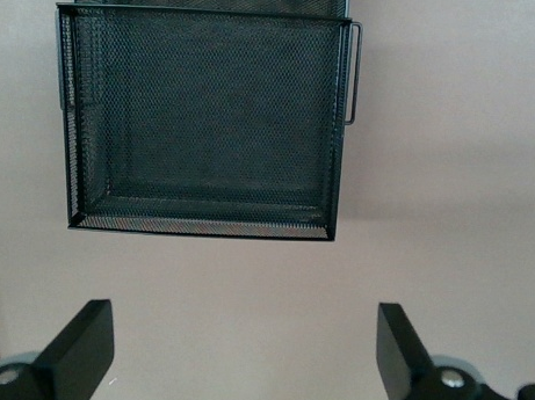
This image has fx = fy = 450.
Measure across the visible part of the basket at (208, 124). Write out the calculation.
True span ≈ 25.0 cm
Edge pixels: (59, 47), (350, 63)
Span in the image = √((350 − 59)² + (63 − 47)²) = 291 px
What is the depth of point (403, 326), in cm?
12.9
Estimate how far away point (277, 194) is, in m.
0.546
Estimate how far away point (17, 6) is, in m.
0.514
